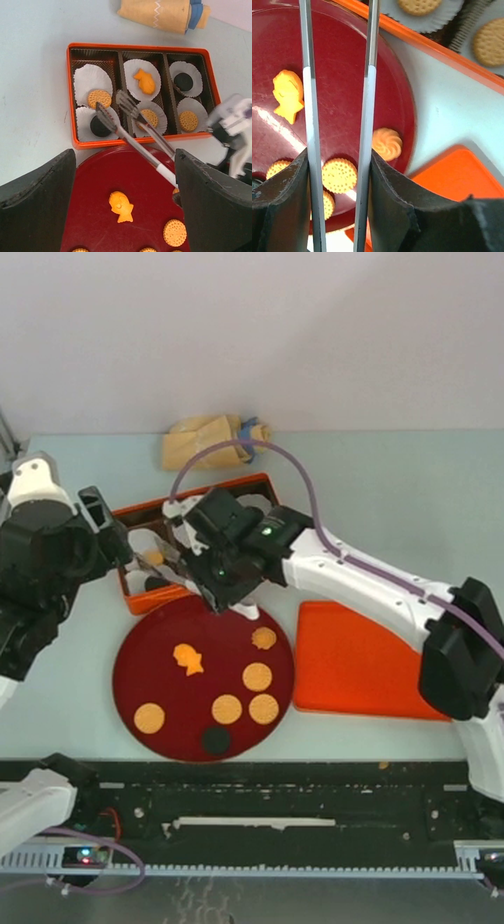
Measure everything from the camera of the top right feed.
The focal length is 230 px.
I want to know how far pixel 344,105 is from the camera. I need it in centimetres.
27.3 centimetres
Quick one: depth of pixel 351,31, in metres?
0.250 metres
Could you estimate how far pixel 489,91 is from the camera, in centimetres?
28.4 centimetres
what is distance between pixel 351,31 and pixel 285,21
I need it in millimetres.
75 millimetres
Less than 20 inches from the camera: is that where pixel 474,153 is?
Yep
